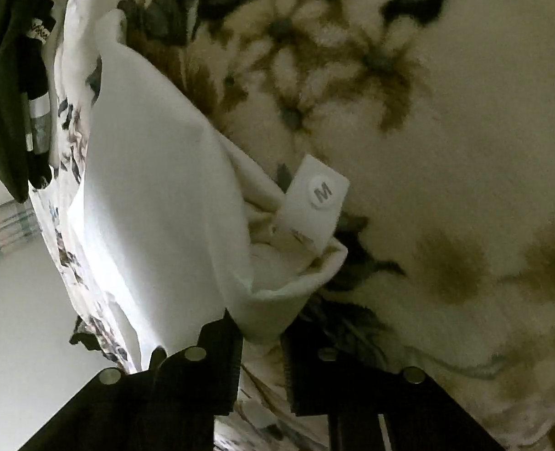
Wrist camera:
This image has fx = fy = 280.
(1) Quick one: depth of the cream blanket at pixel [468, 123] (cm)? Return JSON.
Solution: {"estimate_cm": 6.5}
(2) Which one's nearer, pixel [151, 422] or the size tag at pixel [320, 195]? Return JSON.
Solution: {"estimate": "pixel [151, 422]"}
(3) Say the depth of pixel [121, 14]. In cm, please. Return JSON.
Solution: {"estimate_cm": 13.6}
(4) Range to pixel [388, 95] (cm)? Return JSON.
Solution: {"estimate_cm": 7.7}
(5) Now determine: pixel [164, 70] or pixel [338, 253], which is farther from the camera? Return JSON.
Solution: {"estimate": "pixel [164, 70]"}
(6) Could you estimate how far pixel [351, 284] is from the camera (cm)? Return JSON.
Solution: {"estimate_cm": 10.8}
